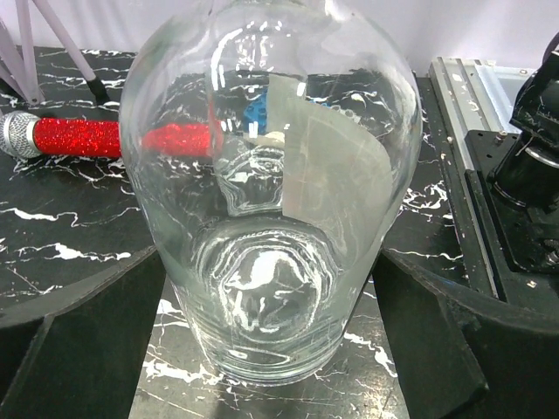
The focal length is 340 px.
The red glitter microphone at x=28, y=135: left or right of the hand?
left

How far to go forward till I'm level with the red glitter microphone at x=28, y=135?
8.3 inches

